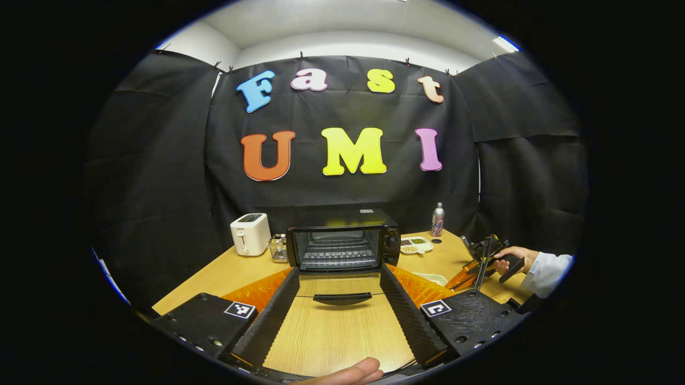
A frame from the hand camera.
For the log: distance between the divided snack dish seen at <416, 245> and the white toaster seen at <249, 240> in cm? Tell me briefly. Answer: About 63.3 cm, straight-line.
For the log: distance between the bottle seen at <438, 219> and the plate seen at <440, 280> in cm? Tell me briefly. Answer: About 36.6 cm, straight-line.
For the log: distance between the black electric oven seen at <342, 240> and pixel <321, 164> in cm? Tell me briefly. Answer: About 43.1 cm, straight-line.
